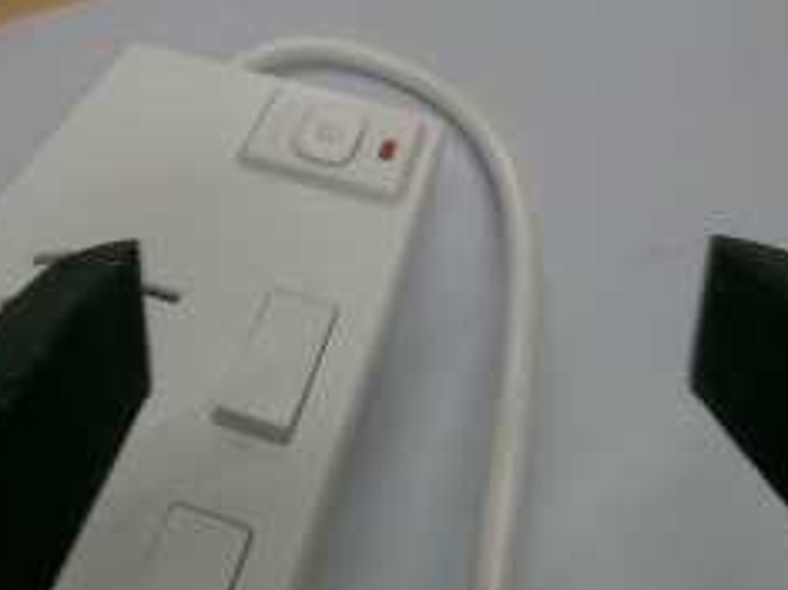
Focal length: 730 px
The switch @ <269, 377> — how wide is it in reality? around 0.013 metres
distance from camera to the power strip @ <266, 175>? around 0.162 metres
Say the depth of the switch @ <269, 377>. around 0.130 metres
